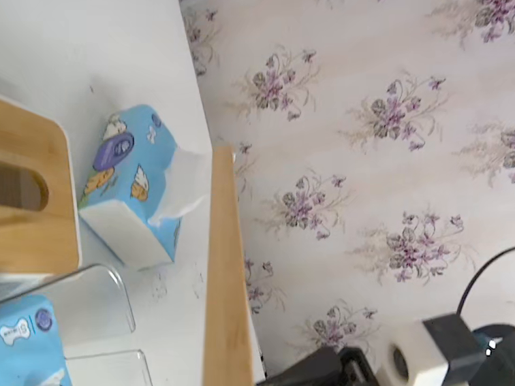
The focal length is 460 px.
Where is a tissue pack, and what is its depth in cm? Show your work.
Location: (137, 151)
Opposite edges: (124, 111), (131, 267)
Size in pixels = sqrt((131 - 124)**2 + (267 - 111)**2) = 156 px
Physical size ~ 15.8 cm
Depth = focal length * physical size / size in pixels = 460 * 15.8 / 156 = 46.6 cm
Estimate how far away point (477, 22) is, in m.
0.722
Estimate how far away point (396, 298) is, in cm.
83.4
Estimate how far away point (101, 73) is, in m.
0.527
